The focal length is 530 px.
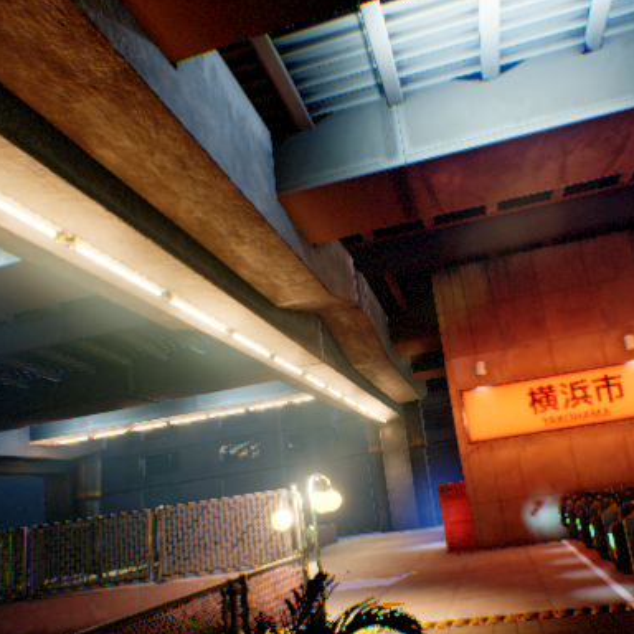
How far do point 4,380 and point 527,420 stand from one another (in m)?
21.9

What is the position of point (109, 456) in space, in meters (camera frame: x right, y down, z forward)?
(-17.95, 12.55, 48.08)

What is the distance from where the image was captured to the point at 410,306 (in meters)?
20.9

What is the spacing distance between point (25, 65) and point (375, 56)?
519 centimetres

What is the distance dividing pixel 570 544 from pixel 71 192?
13.1m

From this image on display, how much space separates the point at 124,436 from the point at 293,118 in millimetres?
43464

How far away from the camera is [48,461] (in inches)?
1326

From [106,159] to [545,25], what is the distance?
7.46 m

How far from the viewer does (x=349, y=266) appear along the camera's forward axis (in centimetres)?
1587

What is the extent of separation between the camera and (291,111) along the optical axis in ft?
34.1

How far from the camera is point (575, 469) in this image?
45.9 ft

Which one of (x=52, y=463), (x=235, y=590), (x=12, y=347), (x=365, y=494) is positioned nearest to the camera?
(x=235, y=590)

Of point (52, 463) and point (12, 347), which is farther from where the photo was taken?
point (52, 463)

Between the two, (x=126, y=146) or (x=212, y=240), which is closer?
(x=126, y=146)

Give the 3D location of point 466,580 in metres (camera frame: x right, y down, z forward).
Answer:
(2.97, 5.24, 9.64)

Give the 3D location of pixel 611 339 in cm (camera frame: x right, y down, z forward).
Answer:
(879, 65, 1478)

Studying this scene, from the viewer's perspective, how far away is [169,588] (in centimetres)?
867

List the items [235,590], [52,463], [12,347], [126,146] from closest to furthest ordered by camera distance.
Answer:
1. [235,590]
2. [126,146]
3. [12,347]
4. [52,463]

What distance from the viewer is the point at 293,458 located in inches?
1699

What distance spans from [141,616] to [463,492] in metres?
12.4

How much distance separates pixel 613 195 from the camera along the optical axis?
16158mm

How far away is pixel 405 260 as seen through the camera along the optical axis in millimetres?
17814
